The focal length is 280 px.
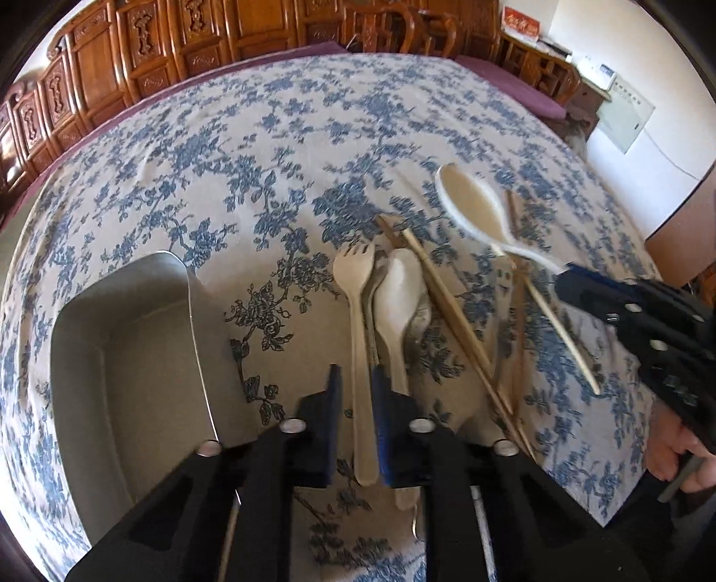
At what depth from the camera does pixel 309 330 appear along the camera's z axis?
0.16 metres

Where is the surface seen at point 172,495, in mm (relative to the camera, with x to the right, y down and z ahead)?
(-47, 49, 45)

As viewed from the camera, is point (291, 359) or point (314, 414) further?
point (291, 359)

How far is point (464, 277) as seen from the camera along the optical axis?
18.3 centimetres

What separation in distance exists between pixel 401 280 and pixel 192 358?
136 millimetres

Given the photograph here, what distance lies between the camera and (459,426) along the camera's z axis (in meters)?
0.14

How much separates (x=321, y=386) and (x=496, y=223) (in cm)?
15.3

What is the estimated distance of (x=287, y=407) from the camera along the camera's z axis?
5.61 inches

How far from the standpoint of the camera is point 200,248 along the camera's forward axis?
181 mm

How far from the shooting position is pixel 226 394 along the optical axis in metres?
0.11

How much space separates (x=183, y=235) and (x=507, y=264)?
0.852 ft

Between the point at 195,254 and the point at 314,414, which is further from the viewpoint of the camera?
the point at 195,254

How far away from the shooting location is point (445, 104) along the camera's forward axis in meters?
0.30

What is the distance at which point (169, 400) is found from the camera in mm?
134

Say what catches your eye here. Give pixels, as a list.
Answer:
- red card [520,22]
- white panel [625,114]

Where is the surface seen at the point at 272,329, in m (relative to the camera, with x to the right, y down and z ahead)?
(-0.051, 0.015, 0.160)

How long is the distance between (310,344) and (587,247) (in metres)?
0.29

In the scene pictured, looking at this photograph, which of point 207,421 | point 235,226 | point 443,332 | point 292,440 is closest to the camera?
point 292,440
